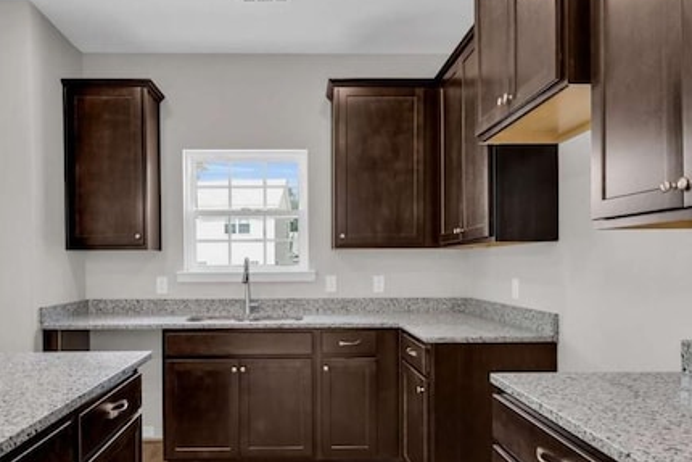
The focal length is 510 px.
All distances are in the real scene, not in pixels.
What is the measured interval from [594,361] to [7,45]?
3462 mm

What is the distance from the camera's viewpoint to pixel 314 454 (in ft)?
9.82

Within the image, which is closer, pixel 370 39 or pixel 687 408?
pixel 687 408

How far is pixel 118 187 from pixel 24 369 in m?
1.87

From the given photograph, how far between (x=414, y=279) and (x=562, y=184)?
4.69 ft

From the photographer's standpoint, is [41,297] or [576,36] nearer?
[576,36]

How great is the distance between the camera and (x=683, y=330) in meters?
1.73

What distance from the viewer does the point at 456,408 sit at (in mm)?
2471

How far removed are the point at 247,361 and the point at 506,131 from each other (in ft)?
6.32

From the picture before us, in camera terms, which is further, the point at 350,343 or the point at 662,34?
the point at 350,343

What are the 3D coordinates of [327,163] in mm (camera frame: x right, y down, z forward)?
(-144, -481, 3748)

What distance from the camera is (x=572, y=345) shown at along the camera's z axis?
2394 mm

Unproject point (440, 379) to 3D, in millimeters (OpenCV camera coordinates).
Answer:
(450, 721, 2475)

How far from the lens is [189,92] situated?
3669 millimetres

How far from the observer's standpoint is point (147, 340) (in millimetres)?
3510

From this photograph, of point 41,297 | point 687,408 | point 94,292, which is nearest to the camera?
point 687,408

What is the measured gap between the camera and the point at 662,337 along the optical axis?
183 centimetres

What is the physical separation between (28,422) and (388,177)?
8.78ft

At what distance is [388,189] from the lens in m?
3.42

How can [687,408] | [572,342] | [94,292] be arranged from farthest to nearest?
[94,292], [572,342], [687,408]

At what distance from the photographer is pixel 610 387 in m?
1.46

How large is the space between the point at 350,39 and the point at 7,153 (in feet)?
7.39

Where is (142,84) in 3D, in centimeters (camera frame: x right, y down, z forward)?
(-132, -94, 329)
